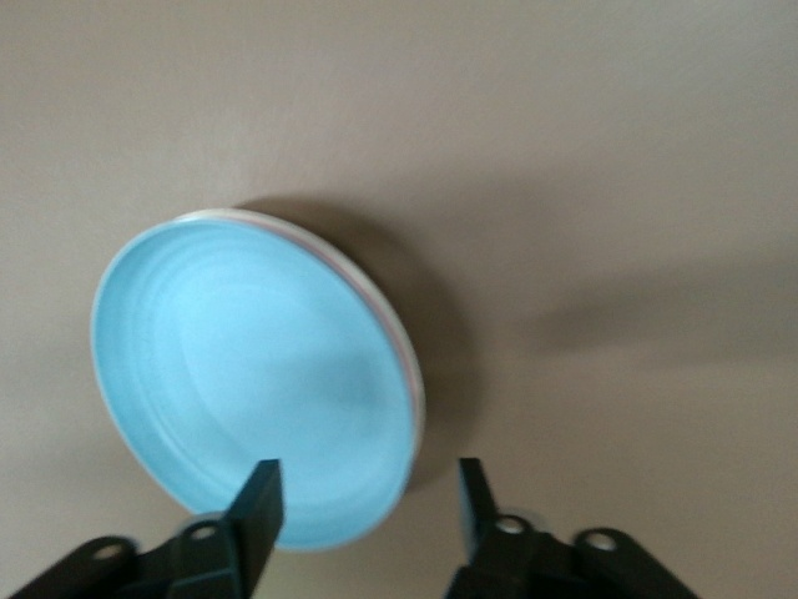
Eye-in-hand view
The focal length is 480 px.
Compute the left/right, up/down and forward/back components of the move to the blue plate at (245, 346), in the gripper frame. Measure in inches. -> 2.9 inches to the left, then 0.9 inches up, then 4.0 inches forward
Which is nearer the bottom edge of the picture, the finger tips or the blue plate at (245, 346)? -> the finger tips
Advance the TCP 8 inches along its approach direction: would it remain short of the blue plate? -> no
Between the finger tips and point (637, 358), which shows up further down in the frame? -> the finger tips
